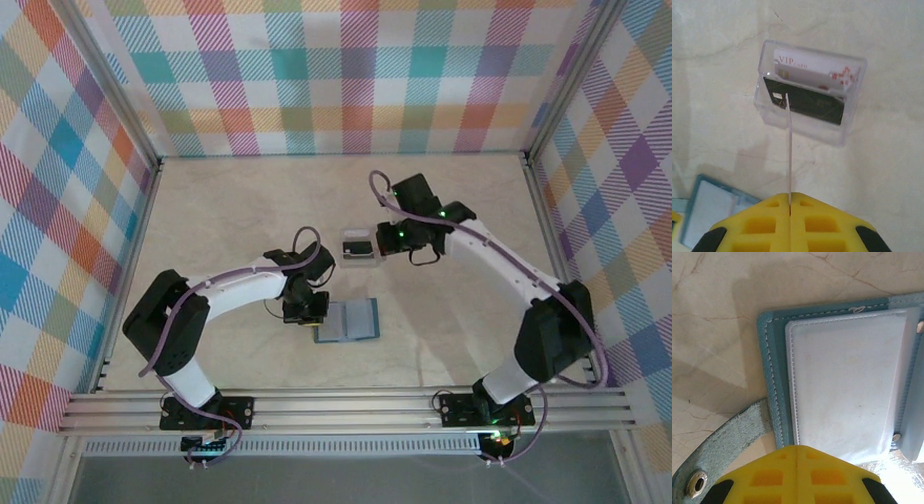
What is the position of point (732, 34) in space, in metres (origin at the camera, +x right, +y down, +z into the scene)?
(-0.094, -0.131, 0.289)

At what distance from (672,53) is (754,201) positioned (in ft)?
0.85

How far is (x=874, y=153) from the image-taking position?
0.23 metres

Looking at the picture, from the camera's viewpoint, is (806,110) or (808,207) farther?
(806,110)

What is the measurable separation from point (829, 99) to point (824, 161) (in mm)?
81

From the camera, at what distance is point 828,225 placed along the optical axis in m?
0.07

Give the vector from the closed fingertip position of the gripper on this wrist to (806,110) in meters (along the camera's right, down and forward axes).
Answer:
(0.013, -0.053, 0.145)

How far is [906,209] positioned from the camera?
22.3 cm

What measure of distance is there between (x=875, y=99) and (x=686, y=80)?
0.27 m

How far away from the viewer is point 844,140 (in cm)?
24.3

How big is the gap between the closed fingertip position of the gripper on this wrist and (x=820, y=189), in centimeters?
16.1

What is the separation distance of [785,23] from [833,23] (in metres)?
0.06

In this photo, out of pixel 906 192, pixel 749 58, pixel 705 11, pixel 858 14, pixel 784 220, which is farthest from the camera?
pixel 705 11

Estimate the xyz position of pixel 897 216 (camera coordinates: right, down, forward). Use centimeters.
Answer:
(10.6, 9.8, 22.5)

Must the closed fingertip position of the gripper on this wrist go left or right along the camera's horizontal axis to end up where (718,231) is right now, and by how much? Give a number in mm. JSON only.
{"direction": "left", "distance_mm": 20}

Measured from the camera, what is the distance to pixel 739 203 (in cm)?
26.3

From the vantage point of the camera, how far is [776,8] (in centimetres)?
27.5

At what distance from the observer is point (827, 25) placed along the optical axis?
25.7 cm

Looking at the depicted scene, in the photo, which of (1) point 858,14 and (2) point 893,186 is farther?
(1) point 858,14

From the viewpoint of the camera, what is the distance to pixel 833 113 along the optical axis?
0.726 feet

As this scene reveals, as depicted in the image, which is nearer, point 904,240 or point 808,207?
point 808,207

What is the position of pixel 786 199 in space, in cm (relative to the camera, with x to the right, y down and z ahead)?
(-0.5, 2.9, 8.2)

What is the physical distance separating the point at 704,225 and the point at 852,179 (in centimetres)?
20.4

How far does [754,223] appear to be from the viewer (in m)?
0.07

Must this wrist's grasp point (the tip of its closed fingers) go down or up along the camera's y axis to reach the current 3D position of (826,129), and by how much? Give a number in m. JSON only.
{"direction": "up", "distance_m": 0.031}

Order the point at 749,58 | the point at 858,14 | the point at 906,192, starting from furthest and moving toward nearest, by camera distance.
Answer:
1. the point at 749,58
2. the point at 858,14
3. the point at 906,192

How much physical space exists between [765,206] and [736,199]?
21.1 cm
